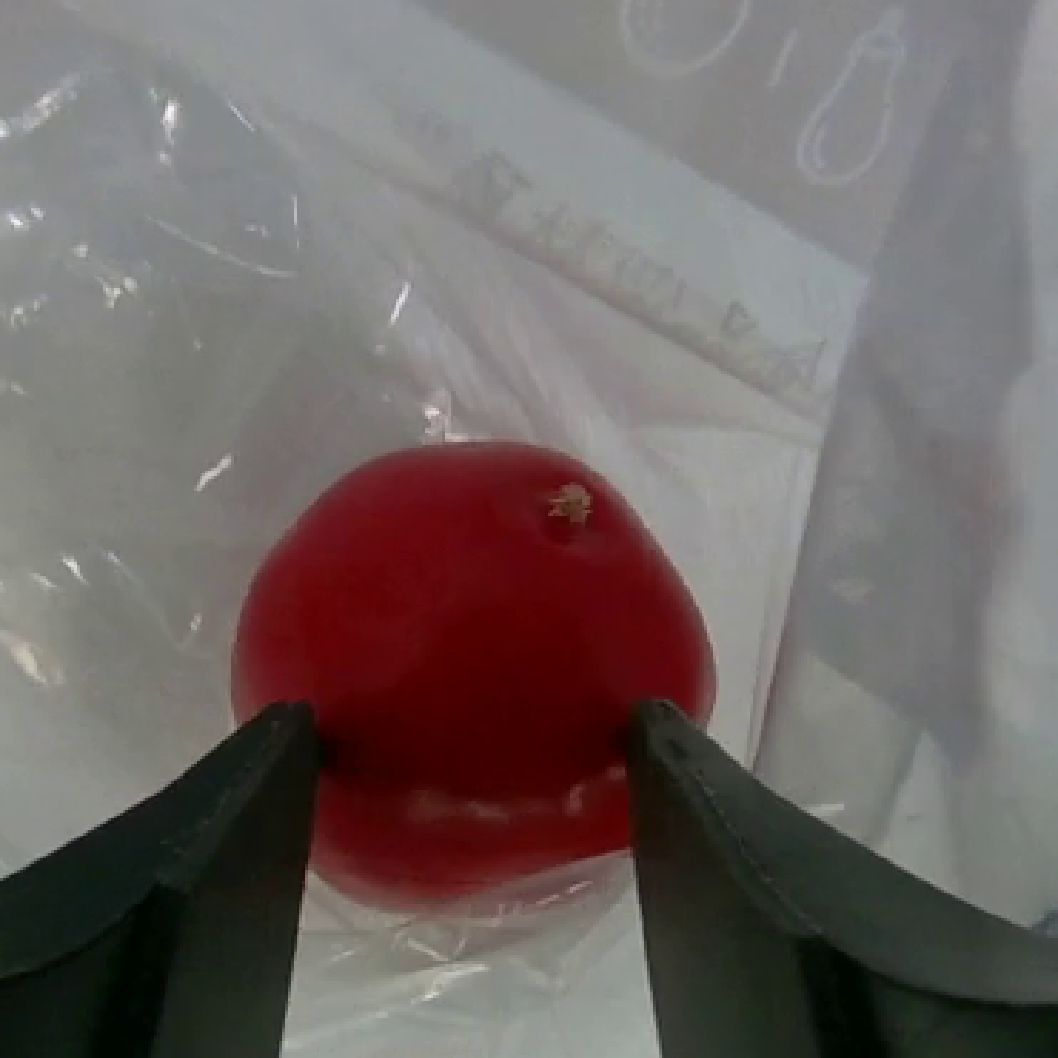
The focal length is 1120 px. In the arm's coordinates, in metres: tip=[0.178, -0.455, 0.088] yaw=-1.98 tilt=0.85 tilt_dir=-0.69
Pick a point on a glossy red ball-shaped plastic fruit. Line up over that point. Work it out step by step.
Glossy red ball-shaped plastic fruit: pixel (477, 617)
Spot straight below the gripper: (466, 729)
Error right in the image ≈ 0.000 m
Error up in the image ≈ 0.015 m
Image right, in the arm's axes = (cos(yaw), sin(yaw)) = (cos(-1.98), sin(-1.98)) = (-0.398, -0.917)
Image up, in the arm's axes = (-sin(yaw), cos(yaw)) = (0.917, -0.398)
Move = error right * image right + error up * image up = 0.000 * (-0.398, -0.917) + 0.015 * (0.917, -0.398) = (0.014, -0.006) m
Goal = tip + move = (0.178, -0.455) + (0.014, -0.006) = (0.192, -0.461) m
Distance to move = sqrt(0.014^2 + (-0.006)^2) = 0.015 m
Lined up before moving (within 0.02 m)? 0.015 < 0.02, so yes
